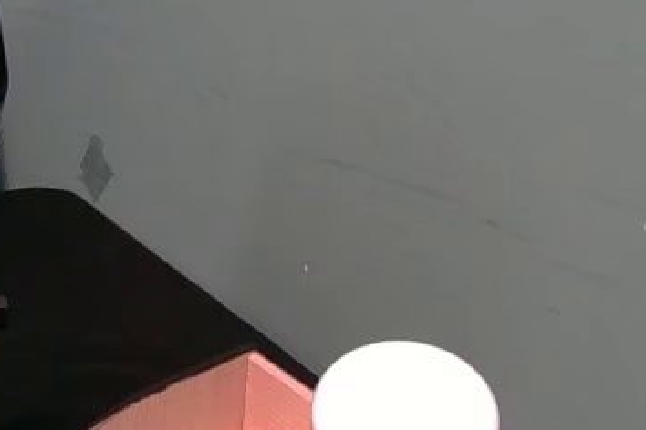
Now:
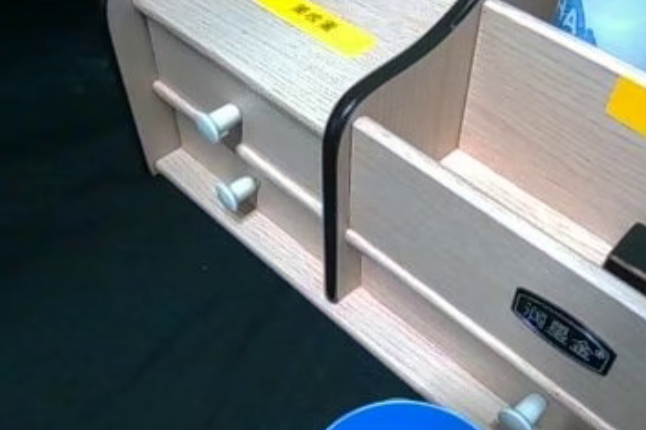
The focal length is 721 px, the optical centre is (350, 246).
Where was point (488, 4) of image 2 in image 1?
out of view
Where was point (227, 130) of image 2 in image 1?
out of view
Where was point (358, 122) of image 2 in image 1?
out of view
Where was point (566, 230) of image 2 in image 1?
out of view
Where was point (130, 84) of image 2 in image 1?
out of view
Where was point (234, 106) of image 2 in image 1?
out of view
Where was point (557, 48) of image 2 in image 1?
out of view
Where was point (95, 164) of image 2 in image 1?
out of view
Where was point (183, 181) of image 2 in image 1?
out of view
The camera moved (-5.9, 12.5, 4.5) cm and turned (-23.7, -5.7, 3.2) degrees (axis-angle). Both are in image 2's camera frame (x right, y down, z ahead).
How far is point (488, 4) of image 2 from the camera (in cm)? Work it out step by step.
Match in image 1: out of view, so can't triangulate
Depth ≈ 21.8 cm
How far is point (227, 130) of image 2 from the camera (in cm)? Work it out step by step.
Match in image 1: out of view, so can't triangulate
Depth ≈ 25.0 cm
